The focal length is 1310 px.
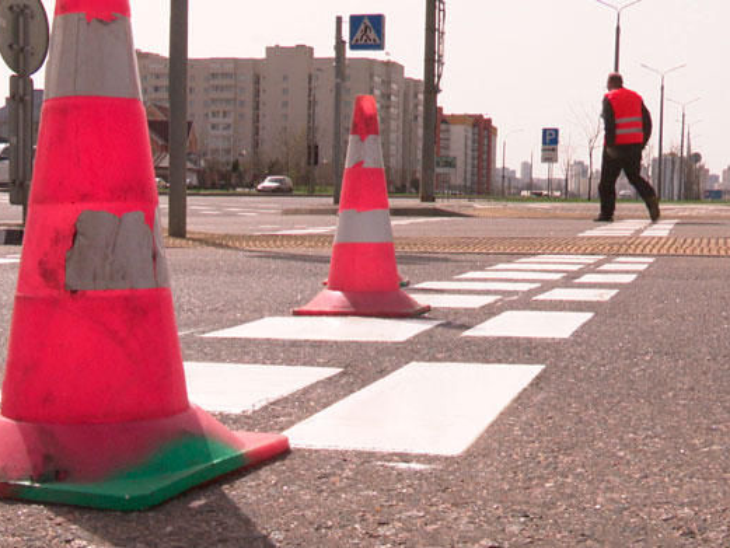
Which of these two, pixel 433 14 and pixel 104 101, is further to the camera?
pixel 433 14

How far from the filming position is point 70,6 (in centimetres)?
308

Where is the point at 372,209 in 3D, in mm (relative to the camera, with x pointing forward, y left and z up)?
(6563, -35, 323)

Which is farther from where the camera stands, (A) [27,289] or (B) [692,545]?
(A) [27,289]

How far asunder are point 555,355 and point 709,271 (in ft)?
16.2

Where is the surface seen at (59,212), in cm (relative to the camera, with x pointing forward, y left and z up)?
(301, 70, 14)

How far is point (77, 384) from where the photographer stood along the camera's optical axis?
2887mm

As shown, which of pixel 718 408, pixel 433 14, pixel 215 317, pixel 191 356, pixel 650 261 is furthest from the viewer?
pixel 433 14

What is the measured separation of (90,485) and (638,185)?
48.0 ft

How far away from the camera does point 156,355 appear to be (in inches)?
119

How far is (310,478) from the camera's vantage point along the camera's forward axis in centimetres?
291

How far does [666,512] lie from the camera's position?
2.63m

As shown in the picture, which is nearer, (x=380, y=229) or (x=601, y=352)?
(x=601, y=352)

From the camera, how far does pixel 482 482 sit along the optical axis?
287cm

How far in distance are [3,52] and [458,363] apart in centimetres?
804

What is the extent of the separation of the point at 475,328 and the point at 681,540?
340 cm

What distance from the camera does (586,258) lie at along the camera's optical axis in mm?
11204

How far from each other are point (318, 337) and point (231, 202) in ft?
101

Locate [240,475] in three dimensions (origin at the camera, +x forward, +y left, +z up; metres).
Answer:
(2.94, 0.28, -0.45)

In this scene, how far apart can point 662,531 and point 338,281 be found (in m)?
4.12

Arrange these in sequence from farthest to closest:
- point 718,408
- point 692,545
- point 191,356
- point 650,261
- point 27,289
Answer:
point 650,261 → point 191,356 → point 718,408 → point 27,289 → point 692,545

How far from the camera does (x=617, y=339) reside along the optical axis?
5.44 m

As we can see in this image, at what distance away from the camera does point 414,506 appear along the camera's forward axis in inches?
105
